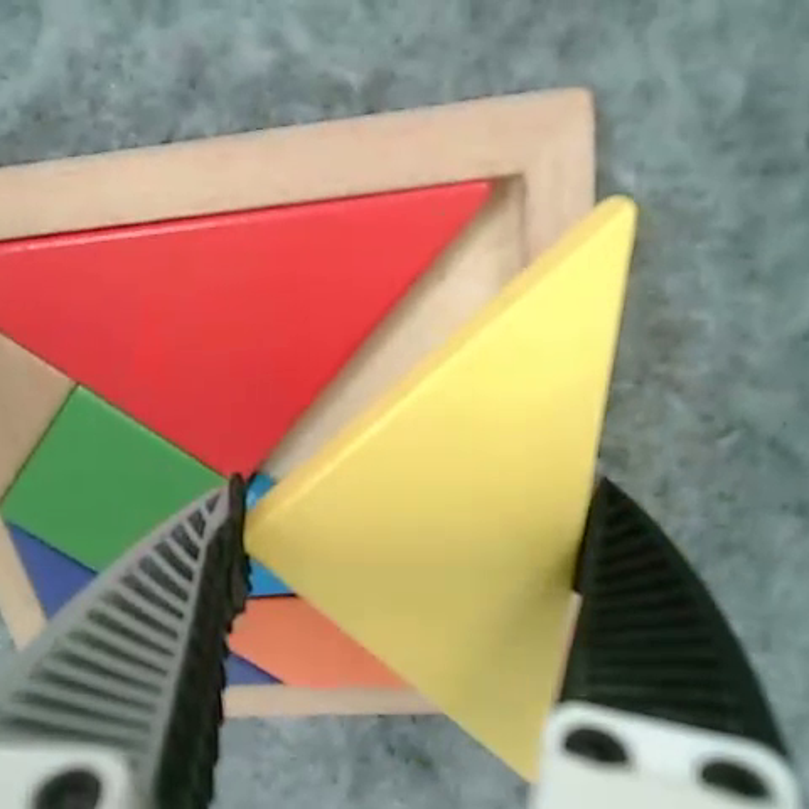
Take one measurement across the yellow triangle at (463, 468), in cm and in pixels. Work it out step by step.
Real size ≈ 3.7 cm
Edges: (326, 446), (590, 490)
Size in pixels = √((590 - 326)² + (490 - 446)²) = 268 px
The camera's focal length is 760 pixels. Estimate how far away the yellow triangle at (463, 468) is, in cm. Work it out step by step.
Depth = focal length · real size / size in pixels = 760 · 3.7 / 268 = 10.5 cm
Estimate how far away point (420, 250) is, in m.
0.12
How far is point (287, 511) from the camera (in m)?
0.11
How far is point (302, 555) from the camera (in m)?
0.11
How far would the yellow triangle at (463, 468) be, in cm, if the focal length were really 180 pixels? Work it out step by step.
Depth = focal length · real size / size in pixels = 180 · 3.7 / 268 = 2.5 cm
